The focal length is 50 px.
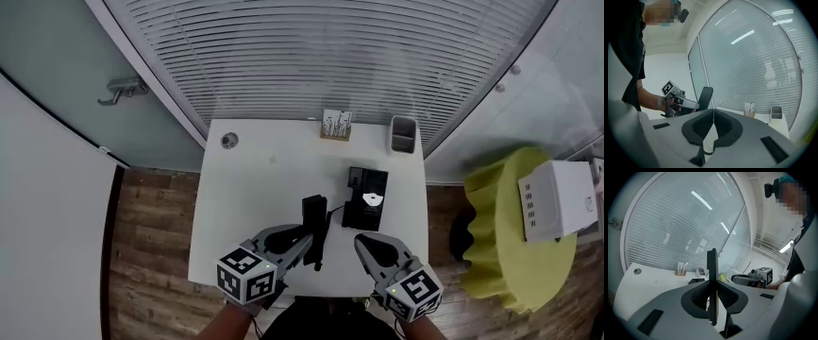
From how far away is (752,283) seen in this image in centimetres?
13.4

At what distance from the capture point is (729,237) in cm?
77.6

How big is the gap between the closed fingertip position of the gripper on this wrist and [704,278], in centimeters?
51.3

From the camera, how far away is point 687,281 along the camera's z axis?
401 millimetres

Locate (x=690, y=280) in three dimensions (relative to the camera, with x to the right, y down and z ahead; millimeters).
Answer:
(-219, 233, 437)

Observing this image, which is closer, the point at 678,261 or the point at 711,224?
the point at 678,261

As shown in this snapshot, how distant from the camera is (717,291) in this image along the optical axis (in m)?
0.10

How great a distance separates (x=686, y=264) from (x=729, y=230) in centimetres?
75.3

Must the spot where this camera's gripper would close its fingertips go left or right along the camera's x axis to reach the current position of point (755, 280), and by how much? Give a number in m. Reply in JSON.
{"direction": "right", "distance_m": 0.143}

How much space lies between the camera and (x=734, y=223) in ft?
2.33

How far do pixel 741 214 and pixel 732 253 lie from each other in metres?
0.86

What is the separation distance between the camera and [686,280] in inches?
15.96

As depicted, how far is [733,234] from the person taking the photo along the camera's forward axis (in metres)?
0.81

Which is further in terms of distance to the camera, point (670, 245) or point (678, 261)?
point (678, 261)

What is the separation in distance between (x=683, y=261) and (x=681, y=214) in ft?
1.42

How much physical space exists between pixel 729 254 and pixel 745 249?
1.17 meters

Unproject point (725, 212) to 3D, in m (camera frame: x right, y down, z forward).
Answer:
(0.164, -0.567, 0.503)

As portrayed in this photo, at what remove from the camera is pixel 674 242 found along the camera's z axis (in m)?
0.34

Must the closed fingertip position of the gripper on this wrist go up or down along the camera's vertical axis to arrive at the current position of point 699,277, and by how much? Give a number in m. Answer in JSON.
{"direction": "down", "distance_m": 0.173}

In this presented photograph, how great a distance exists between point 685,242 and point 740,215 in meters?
1.03

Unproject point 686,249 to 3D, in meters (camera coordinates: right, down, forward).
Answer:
(-0.252, -0.064, 0.449)

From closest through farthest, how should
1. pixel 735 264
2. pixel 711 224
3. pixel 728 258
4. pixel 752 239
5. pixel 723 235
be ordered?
pixel 711 224 < pixel 723 235 < pixel 728 258 < pixel 735 264 < pixel 752 239

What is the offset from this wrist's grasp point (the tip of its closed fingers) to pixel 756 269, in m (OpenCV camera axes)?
(0.190, 0.008, 0.071)

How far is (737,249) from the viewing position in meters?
1.22

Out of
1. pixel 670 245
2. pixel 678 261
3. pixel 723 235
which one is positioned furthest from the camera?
pixel 723 235

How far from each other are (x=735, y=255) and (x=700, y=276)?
3.614ft

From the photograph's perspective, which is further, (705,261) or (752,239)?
(752,239)
